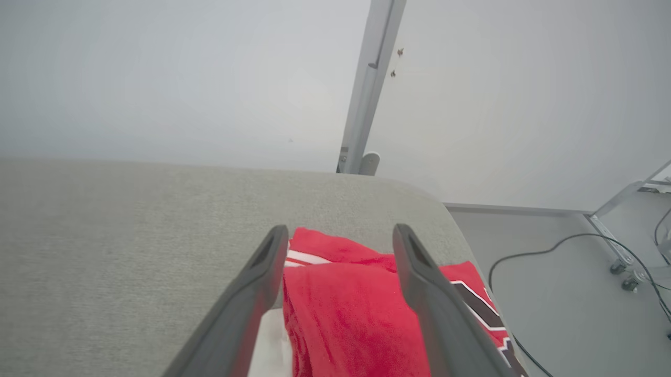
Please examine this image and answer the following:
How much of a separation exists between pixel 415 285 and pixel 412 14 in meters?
0.573

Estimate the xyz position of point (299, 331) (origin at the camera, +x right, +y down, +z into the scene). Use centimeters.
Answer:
(-2.8, 11.0, 19.4)

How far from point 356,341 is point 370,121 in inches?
20.58

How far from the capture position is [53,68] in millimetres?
365

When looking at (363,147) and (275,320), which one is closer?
(275,320)

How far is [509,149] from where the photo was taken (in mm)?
810

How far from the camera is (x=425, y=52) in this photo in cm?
55.7

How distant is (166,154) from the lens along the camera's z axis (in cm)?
50.3

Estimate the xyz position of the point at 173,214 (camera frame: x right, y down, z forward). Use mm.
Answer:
(-189, 33, 296)

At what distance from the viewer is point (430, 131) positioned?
27.61 inches

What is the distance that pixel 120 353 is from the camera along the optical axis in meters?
0.194

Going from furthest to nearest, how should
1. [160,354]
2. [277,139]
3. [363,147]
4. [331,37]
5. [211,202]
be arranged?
1. [363,147]
2. [277,139]
3. [331,37]
4. [211,202]
5. [160,354]

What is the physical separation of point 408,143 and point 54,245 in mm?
695

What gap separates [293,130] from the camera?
52.5cm

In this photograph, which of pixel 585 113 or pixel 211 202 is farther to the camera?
pixel 585 113

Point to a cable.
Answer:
(571, 235)

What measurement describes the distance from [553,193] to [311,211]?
1003mm

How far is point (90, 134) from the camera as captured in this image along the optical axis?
44.6cm
